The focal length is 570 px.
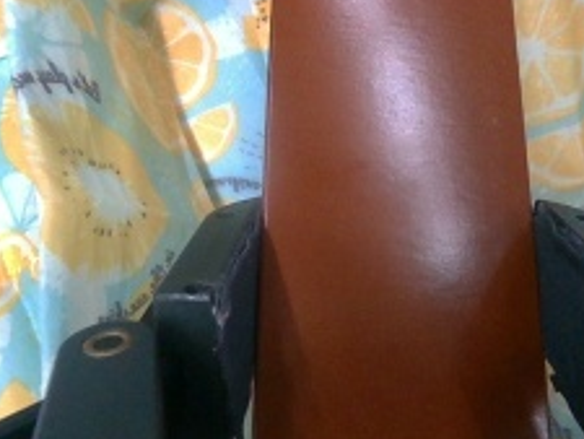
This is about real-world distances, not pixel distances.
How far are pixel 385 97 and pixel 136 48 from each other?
12.7cm

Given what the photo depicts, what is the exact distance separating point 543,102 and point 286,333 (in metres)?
0.12

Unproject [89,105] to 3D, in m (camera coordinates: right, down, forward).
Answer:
(-0.053, -0.030, 0.155)

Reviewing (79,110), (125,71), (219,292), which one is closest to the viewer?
(219,292)

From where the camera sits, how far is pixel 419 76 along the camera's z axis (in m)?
0.10

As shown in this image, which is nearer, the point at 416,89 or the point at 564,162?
the point at 416,89

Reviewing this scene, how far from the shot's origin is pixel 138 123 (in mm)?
177

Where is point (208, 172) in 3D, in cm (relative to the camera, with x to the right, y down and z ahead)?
(-3.0, -1.7, 21.0)

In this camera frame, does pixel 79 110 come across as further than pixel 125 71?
No

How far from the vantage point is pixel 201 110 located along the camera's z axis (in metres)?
0.21

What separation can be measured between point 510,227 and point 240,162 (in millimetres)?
135

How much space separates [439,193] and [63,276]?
0.292ft

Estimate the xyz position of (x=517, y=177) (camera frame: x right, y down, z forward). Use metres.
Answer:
(0.039, -0.007, 0.093)

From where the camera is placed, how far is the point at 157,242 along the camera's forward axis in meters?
0.16

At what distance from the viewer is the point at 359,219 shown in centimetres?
9.3

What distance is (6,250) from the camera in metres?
0.19

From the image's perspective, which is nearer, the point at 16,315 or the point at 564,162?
the point at 564,162

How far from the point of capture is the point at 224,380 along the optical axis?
0.07 m

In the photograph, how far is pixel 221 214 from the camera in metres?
0.10

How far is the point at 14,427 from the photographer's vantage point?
0.225 feet

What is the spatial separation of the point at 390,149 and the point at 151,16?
15.4 cm

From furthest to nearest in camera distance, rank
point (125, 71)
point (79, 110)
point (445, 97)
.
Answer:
point (125, 71), point (79, 110), point (445, 97)

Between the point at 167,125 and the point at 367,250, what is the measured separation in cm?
12.6
